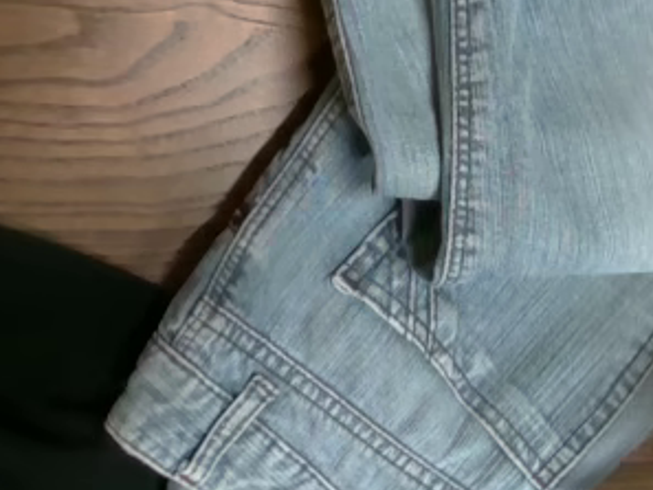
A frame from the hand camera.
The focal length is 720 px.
Distance, the surface at column 64, row 409 to the surface at column 313, row 326?
A. 11 cm
B. 6 cm
Answer: A. 11 cm
Is the surface at column 64, row 409 nearer than 50 cm to the camera or not?
A. No
B. Yes
Answer: B. Yes
How far away from the viewer does the surface at column 183, row 157 sit?
A. 28 cm
B. 44 cm
Answer: A. 28 cm
